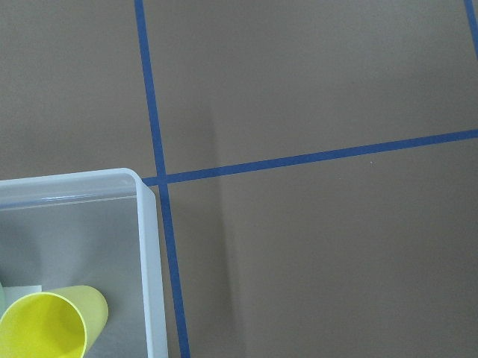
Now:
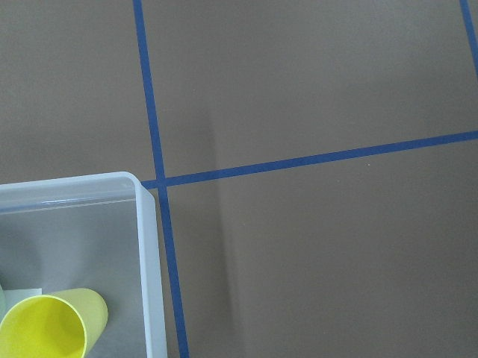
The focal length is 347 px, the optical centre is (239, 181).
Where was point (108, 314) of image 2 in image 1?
[109, 311]
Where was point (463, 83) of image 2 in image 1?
[466, 81]
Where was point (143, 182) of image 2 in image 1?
[144, 179]
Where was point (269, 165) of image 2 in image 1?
[271, 163]
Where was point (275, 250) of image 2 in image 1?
[276, 248]
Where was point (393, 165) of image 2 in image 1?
[395, 163]
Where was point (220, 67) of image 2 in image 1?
[222, 63]
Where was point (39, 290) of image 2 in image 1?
[39, 287]
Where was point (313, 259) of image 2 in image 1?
[314, 257]
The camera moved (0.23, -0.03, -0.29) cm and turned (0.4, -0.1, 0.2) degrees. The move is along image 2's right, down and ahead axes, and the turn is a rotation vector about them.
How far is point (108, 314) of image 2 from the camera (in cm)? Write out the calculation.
Match in image 1: (109, 311)
Lens distortion: small
Corrected for the turn = (109, 311) rotated by (-0.4, 0.1, -0.2) degrees = (110, 314)
Disparity in x = 110 - 108 = 2 px, too small to triangulate
Estimated depth ≈ 38.1 cm
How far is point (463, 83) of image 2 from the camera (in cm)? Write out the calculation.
Match in image 1: (466, 81)
Lens distortion: small
Corrected for the turn = (466, 81) rotated by (-0.4, 0.1, -0.2) degrees = (466, 83)
Disparity in x = 466 - 463 = 3 px, too small to triangulate
Estimated depth ≈ 42.4 cm
